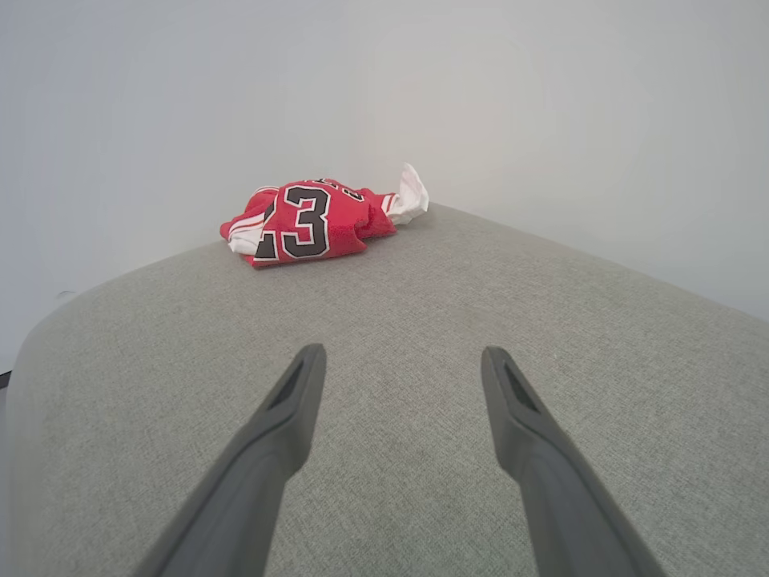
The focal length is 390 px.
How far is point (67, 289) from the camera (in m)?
0.84
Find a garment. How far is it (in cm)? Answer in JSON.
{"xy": [308, 219], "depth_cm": 37.9}
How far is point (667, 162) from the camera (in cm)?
47.4
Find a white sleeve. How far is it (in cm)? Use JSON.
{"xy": [408, 203], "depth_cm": 46.0}
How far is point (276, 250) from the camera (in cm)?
38.7
